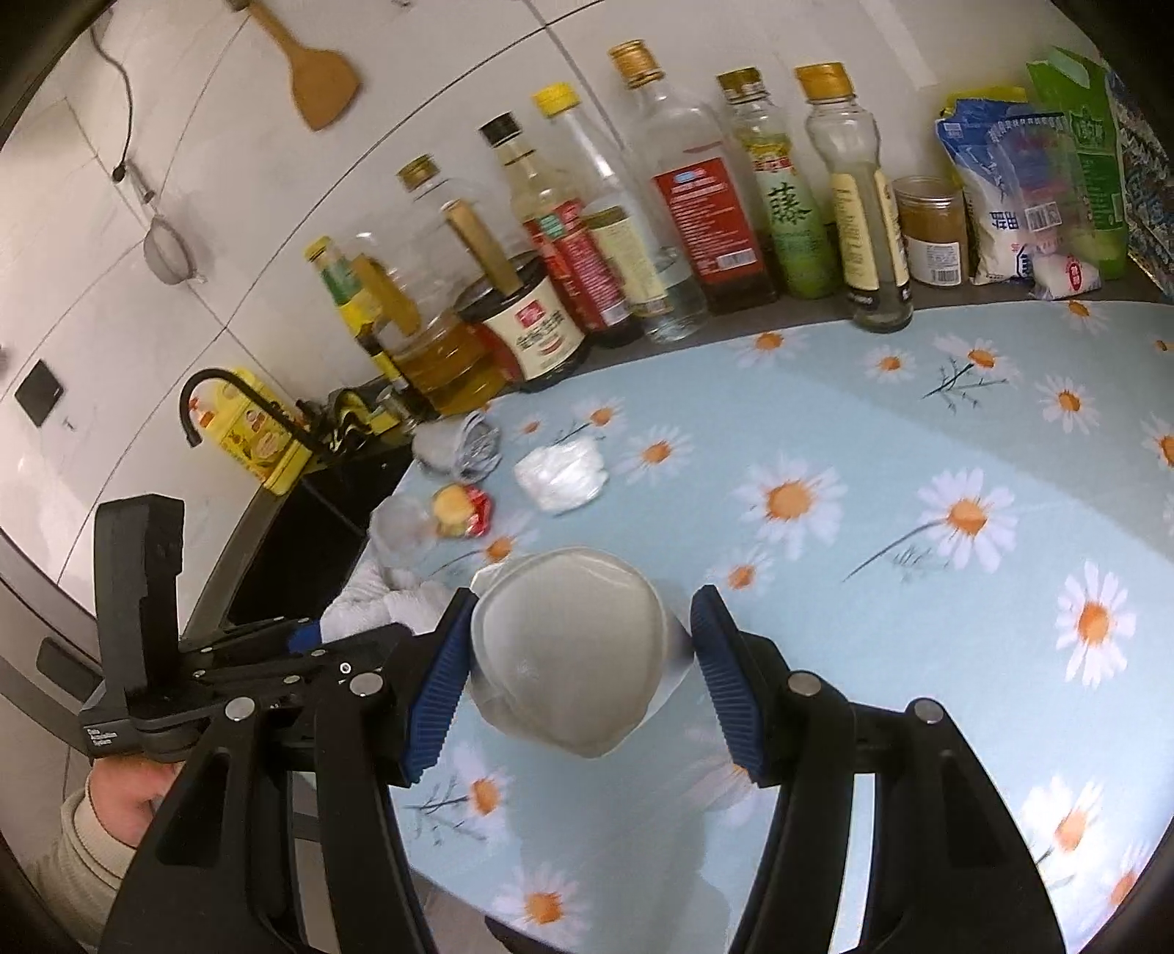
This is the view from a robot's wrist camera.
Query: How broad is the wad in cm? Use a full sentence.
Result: The true width of the wad is 5.7 centimetres.
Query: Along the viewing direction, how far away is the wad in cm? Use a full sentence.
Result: From the viewpoint of this photo, the wad is 28.6 centimetres away.
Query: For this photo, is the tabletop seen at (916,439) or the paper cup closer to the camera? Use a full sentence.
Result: Of the tabletop and the paper cup, the one in front from the camera's view is the paper cup.
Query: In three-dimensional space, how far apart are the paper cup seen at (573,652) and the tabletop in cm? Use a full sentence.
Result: The distance of the paper cup from the tabletop is about 23.5 centimetres.
